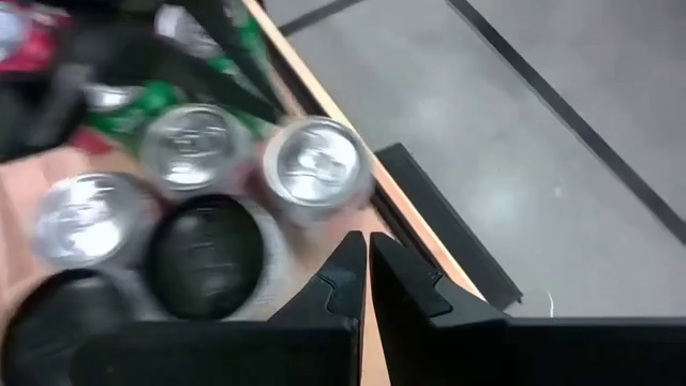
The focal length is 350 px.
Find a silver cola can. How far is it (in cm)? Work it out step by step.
Pixel: (196, 156)
Opposite edges: (139, 155), (253, 146)
Apparent size = √((253 - 139)² + (155 - 146)²) = 114 px
Real size ≈ 6.3 cm
Distance from the camera = focal length × real size / apparent size = 350 × 6.3 / 114 = 19.3 cm
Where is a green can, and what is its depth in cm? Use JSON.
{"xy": [124, 107], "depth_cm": 20.7}
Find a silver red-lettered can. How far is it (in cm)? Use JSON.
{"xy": [32, 23], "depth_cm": 23.4}
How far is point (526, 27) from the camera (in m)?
1.65
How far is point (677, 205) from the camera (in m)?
1.32
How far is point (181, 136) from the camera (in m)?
0.20
